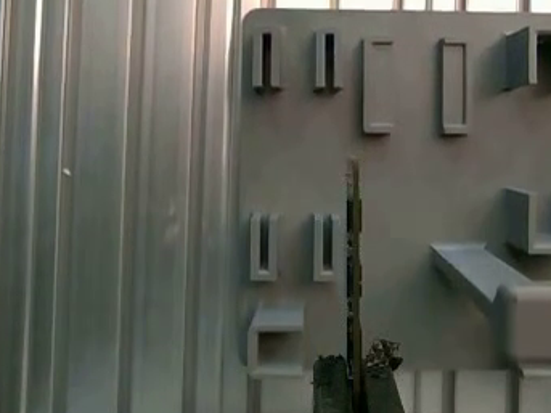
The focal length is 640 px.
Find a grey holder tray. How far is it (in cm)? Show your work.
Pixel: (458, 108)
Edges: (416, 13), (416, 368)
Size in the image = 368 - 13 = 355 px
True size ≈ 21.5 cm
Depth = focal length · true size / size in the image = 640 · 21.5 / 355 = 38.8 cm
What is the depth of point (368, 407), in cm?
12.7
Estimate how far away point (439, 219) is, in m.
0.38
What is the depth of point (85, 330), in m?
0.39
